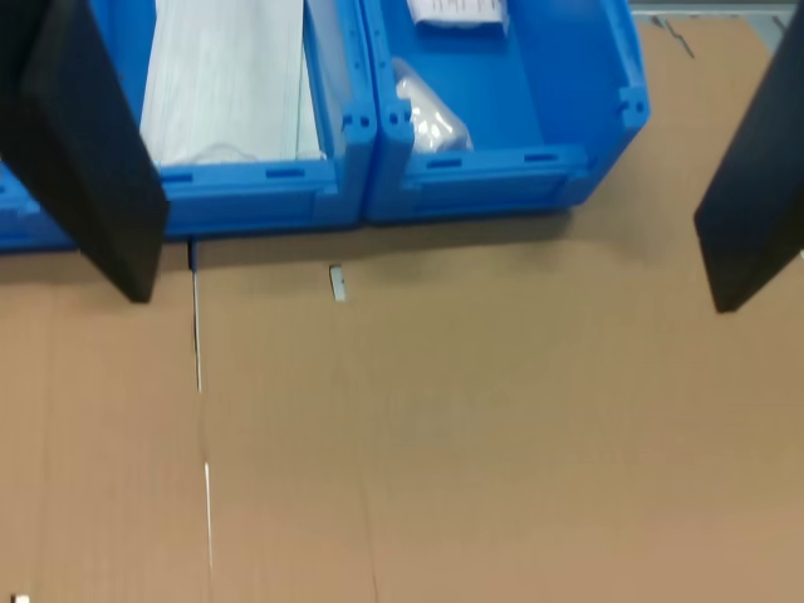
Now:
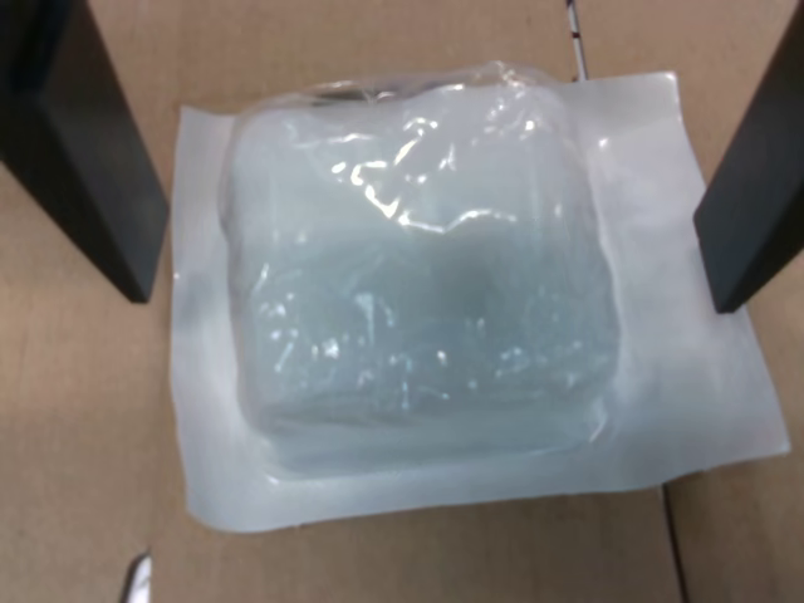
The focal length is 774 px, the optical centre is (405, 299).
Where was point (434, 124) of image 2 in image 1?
out of view
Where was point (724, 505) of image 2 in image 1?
out of view
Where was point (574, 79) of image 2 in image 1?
out of view
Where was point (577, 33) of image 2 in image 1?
out of view
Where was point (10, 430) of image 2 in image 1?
out of view
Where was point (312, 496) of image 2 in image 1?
out of view
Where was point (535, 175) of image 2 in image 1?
out of view
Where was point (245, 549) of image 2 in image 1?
out of view
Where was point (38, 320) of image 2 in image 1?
out of view
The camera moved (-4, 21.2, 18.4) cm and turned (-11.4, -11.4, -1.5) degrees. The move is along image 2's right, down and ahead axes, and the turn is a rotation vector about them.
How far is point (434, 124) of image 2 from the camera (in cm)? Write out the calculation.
Match in image 1: out of view, so can't triangulate
Estimated depth: about 10.8 cm
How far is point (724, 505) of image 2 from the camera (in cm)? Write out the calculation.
Match in image 1: out of view, so can't triangulate
Estimated depth: about 11.6 cm
